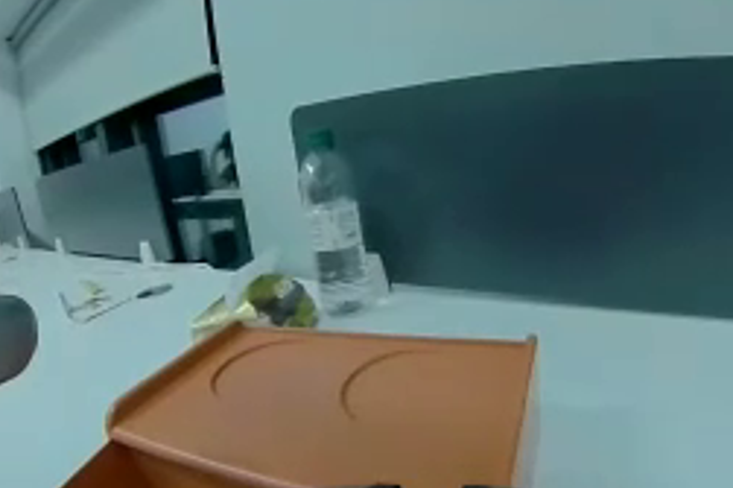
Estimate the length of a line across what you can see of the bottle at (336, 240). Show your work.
True size ≈ 21.3 cm
Endpoints: (317, 132), (349, 310)
Apparent size = √((349 − 317)² + (310 − 132)²) = 181 px
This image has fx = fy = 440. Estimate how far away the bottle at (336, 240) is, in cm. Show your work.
Depth = focal length × true size / apparent size = 440 × 21.3 / 181 = 51.8 cm
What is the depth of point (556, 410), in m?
0.33
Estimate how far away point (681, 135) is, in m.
0.36
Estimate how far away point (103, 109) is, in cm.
135.1
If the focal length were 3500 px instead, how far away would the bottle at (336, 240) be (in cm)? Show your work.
Depth = focal length × true size / apparent size = 3500 × 21.3 / 181 = 411.9 cm
